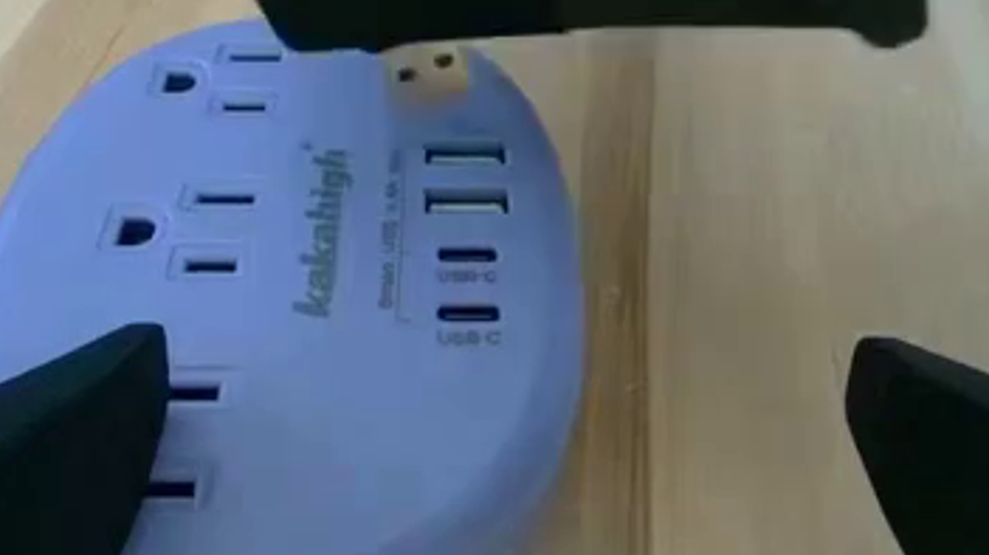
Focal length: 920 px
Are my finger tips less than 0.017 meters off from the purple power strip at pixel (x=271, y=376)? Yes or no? No.
